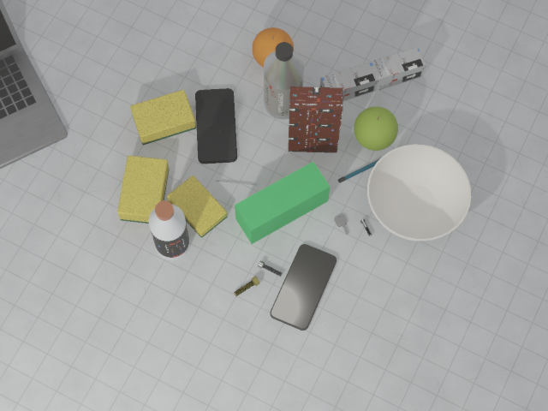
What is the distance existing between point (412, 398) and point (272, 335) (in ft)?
0.838

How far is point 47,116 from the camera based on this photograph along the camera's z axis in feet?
6.569

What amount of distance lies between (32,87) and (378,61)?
63.7 centimetres

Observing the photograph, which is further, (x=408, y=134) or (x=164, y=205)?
(x=408, y=134)

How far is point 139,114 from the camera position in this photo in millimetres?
1978

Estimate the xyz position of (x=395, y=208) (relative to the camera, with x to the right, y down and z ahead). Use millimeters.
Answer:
(214, 5, 1948)

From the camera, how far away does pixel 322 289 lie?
1888 mm

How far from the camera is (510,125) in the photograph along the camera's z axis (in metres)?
2.012

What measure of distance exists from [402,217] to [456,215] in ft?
0.316

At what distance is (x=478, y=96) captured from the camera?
203.4cm

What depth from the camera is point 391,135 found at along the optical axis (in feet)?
6.374

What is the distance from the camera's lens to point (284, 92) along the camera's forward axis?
75.35 inches

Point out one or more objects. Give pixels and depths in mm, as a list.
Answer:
- sponge (142, 187): 1924 mm
- bottle (281, 79): 1882 mm

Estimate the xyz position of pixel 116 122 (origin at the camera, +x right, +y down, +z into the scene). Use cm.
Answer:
(-28.7, -15.1, 201.2)

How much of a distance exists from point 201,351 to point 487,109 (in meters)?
0.686

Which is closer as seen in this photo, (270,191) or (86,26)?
(270,191)

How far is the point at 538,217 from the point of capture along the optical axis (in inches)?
76.64
